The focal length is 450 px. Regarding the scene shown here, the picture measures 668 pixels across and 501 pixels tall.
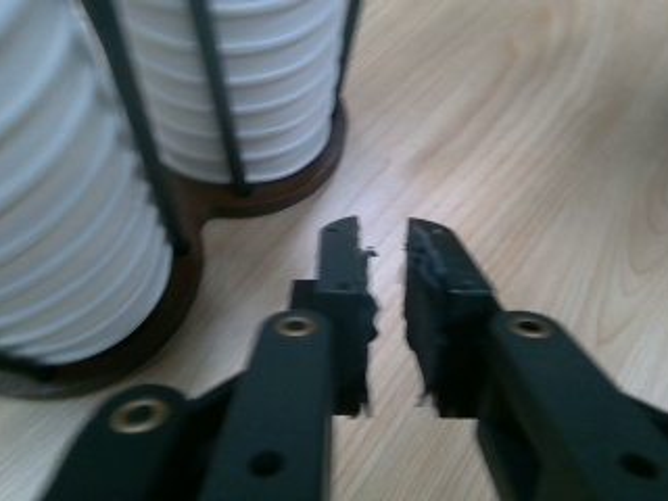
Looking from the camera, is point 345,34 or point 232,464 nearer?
point 232,464

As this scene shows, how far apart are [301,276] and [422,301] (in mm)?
111

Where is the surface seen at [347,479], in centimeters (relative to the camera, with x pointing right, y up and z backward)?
(0.5, -8.2, -16.3)

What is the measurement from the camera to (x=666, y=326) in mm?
204

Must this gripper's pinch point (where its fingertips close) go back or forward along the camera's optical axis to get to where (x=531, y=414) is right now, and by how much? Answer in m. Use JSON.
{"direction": "back", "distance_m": 0.052}

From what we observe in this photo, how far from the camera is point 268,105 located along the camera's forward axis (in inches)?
6.51

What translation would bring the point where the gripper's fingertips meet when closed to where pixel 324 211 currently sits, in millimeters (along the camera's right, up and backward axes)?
(-15, 20, -103)

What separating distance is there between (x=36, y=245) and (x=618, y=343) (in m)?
0.22

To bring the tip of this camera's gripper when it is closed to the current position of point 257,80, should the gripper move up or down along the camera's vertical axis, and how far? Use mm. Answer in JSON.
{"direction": "up", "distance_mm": 60}

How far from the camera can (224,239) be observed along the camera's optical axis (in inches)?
7.98

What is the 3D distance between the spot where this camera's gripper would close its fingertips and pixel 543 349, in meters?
0.05

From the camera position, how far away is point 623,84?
0.28 metres

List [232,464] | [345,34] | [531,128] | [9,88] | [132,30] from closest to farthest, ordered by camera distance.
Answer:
[232,464]
[9,88]
[132,30]
[345,34]
[531,128]

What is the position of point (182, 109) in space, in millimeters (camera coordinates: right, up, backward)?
(-55, 51, -165)

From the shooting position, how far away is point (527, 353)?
6.6cm

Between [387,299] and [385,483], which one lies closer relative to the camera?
[385,483]

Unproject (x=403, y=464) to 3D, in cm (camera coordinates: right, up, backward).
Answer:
(2.6, -7.9, -16.7)

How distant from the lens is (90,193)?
11.4 cm

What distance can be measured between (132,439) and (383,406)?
0.441 feet

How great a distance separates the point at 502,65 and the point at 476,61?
0.053 feet

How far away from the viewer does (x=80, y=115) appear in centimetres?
10.1

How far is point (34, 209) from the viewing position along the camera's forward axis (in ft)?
0.33

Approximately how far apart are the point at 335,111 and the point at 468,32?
128 millimetres

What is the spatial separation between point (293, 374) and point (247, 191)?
0.477 feet

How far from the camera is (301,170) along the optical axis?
210mm

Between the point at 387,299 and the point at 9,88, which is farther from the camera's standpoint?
the point at 387,299

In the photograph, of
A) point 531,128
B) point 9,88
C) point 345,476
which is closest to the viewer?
point 9,88
